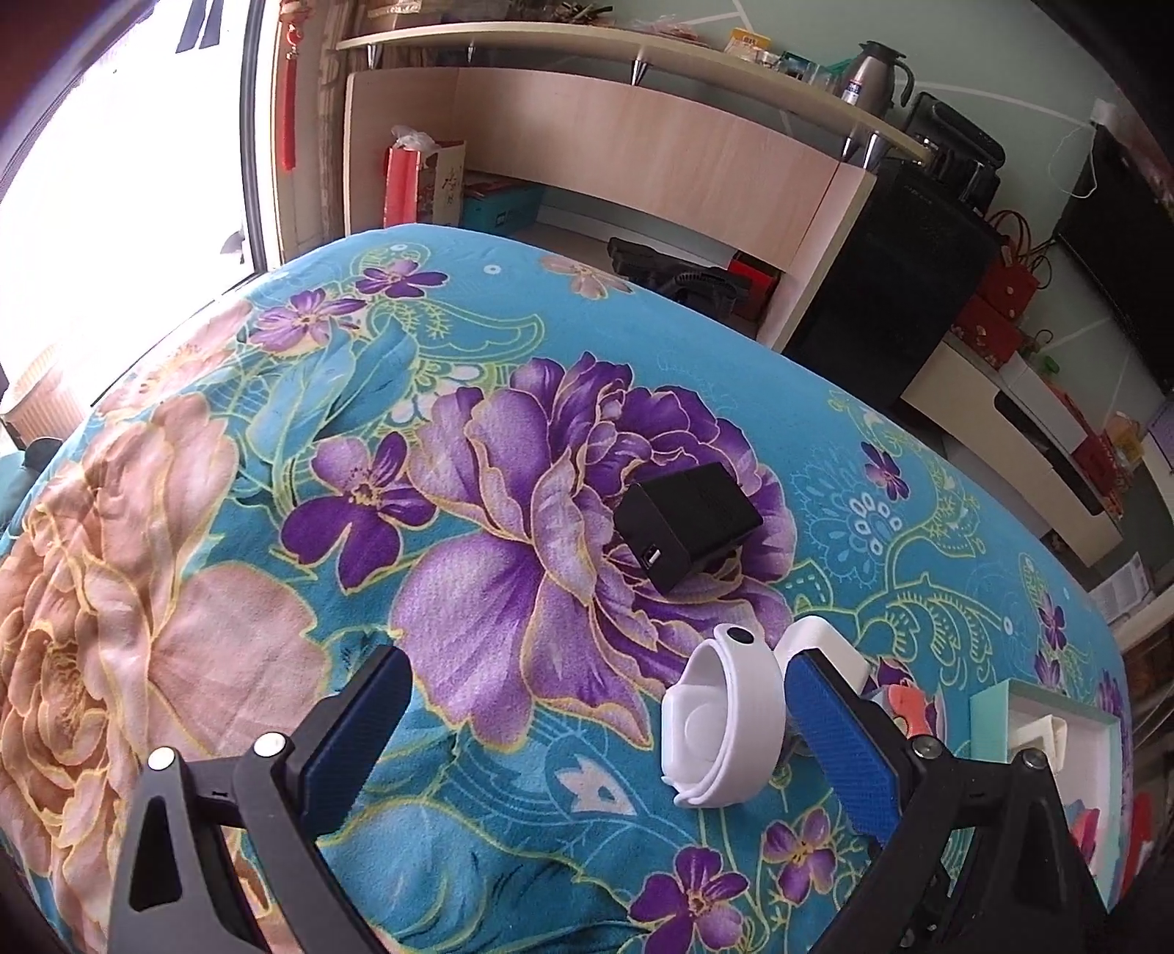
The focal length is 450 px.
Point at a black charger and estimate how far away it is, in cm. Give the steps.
Pixel: (679, 521)
Opposite edges: (657, 478), (713, 559)
Span in pixels = sqrt((713 - 657)^2 + (559 - 478)^2) = 98 px
True span: about 3.9 cm
Distance = focal length * true span / span in pixels = 450 * 3.9 / 98 = 17.9 cm
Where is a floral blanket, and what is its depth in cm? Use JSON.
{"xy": [401, 442], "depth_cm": 18.9}
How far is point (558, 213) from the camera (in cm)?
133.1
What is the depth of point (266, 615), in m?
0.131
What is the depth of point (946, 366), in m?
0.899
